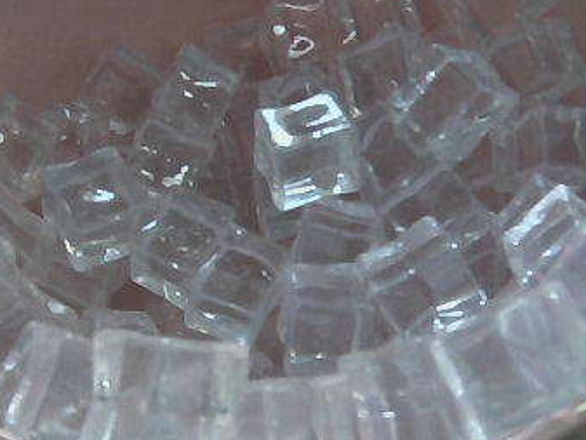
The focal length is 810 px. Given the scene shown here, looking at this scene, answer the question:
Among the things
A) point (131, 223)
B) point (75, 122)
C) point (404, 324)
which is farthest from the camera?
point (75, 122)

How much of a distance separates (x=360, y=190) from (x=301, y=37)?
6.2 cm

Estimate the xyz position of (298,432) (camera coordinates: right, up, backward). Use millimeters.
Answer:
(1, -40, -151)

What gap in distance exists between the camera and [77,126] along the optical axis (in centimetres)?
24.2

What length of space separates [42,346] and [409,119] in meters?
0.12

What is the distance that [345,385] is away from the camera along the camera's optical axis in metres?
0.15

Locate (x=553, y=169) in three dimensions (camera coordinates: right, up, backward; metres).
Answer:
(0.068, 0.013, -0.215)

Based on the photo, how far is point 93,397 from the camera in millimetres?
157

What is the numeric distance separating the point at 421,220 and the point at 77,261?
0.09m

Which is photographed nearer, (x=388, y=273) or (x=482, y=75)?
(x=388, y=273)

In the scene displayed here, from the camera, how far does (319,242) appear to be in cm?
21.4

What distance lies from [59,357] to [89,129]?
10.4cm

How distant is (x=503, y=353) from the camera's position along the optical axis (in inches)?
6.02

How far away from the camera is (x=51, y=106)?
24.5 centimetres

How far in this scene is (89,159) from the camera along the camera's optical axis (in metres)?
0.22

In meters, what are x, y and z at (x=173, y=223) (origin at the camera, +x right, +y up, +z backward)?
(-0.033, -0.001, -0.220)

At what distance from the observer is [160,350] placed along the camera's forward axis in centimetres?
15.6

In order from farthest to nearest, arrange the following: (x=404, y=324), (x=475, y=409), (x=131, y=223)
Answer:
(x=131, y=223), (x=404, y=324), (x=475, y=409)

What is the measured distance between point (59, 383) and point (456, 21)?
0.16 meters

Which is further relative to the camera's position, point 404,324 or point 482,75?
point 482,75

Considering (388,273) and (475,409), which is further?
(388,273)

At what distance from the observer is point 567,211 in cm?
18.1

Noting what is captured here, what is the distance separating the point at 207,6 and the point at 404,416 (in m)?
0.16
